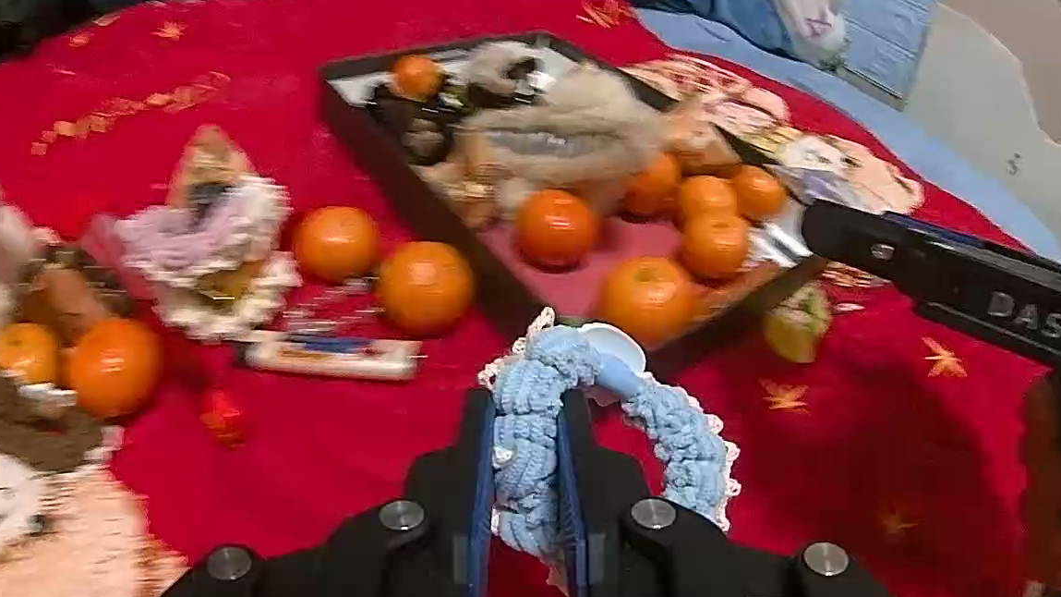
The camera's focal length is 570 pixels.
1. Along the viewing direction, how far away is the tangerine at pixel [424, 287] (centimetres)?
Approx. 23.0 cm.
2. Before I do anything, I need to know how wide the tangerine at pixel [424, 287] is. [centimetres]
Approx. 4.0 cm.
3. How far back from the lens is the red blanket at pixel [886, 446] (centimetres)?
Approx. 21.1 cm.
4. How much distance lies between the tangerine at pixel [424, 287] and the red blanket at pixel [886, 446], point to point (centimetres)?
Approx. 22.2 cm.
